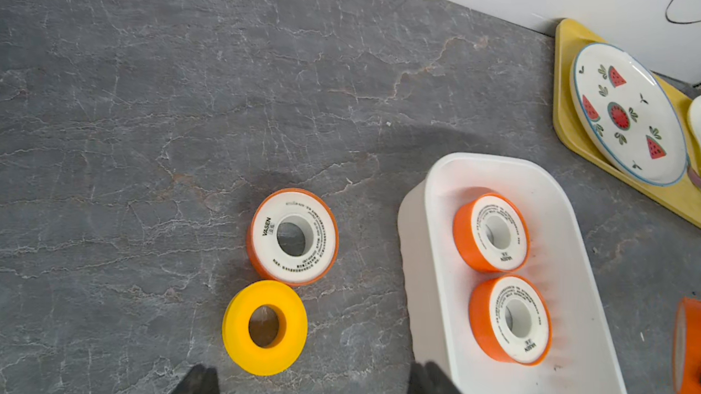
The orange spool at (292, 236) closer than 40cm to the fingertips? yes
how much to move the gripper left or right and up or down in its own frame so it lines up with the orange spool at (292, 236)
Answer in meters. 0.02m left, 0.10m down
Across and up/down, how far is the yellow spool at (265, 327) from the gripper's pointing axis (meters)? 0.04m left, 0.14m down
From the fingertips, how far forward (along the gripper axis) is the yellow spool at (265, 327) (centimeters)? 14cm
